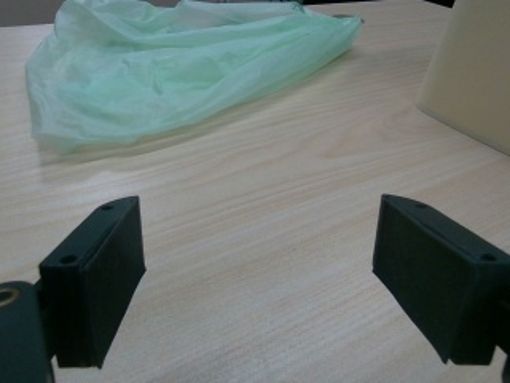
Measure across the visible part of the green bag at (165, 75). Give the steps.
Actual span ≈ 24.6 cm
Edge pixels: (26, 75), (306, 75)
Span in the image = 306 − 26 = 280 px
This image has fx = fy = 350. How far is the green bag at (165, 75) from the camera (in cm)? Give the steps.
Depth = focal length × actual span ÷ span in the image = 350 × 24.6 ÷ 280 = 30.8 cm
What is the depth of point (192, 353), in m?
0.135
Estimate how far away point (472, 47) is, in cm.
25.1
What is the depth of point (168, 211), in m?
0.192
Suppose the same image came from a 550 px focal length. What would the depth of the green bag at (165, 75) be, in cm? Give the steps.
Depth = focal length × actual span ÷ span in the image = 550 × 24.6 ÷ 280 = 48.3 cm
